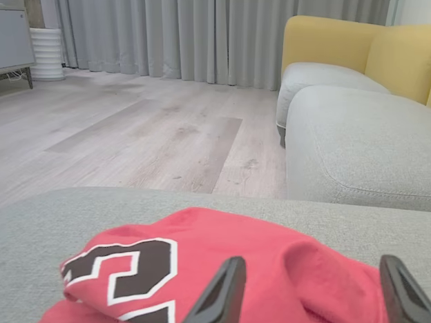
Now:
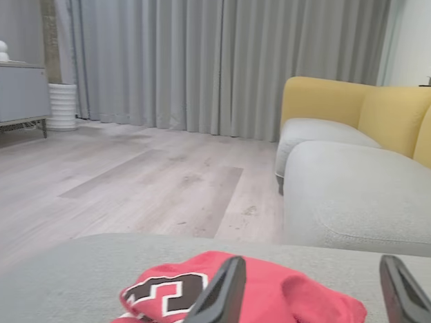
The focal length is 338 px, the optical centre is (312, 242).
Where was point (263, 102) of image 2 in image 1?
[262, 46]
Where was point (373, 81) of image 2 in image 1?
[382, 20]
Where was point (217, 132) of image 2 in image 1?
[213, 81]
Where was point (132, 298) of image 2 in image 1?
[69, 276]
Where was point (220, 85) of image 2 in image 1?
[215, 27]
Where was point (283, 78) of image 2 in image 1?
[283, 18]
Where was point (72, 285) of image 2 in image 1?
[20, 252]
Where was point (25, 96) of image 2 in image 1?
[4, 42]
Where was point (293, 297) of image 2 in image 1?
[300, 273]
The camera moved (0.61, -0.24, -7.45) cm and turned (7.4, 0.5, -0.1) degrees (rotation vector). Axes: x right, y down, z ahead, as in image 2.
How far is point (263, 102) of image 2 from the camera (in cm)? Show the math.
Match in image 1: (262, 46)
Lens distortion: small
Corrected for the turn = (262, 46) rotated by (-7.4, -0.5, 0.1) degrees = (262, 100)
Shift in y = 100 - 102 = -2 px, too small to triangulate
Estimated depth ≈ 346.5 cm
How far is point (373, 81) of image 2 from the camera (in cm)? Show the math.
Match in image 1: (382, 20)
Lens distortion: too large to triangulate
Estimated depth ≈ 349.7 cm
